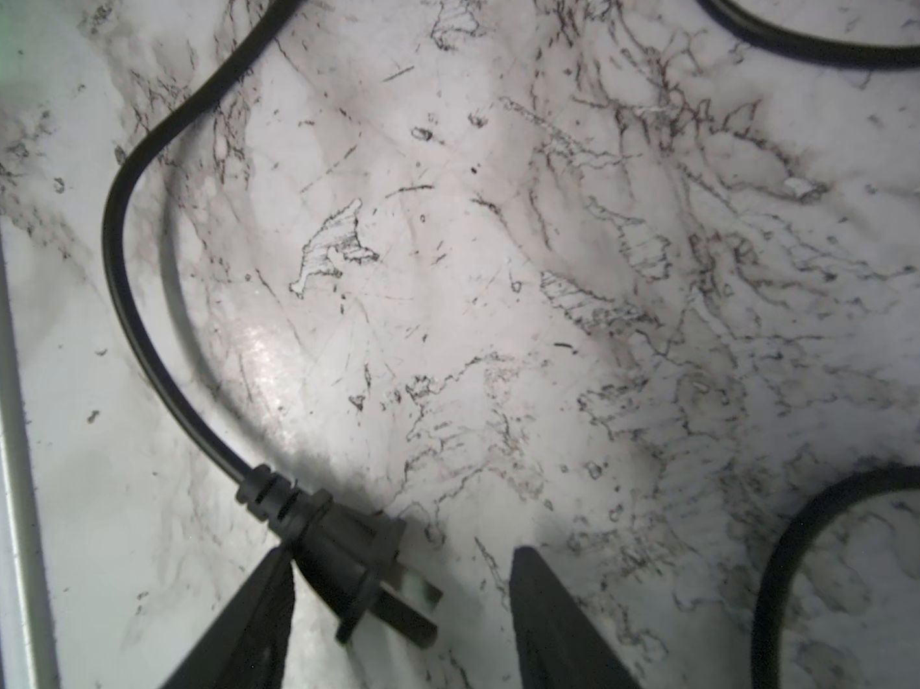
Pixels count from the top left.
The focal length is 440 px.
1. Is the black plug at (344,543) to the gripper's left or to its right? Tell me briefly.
The black plug at (344,543) lies to the gripper's left.
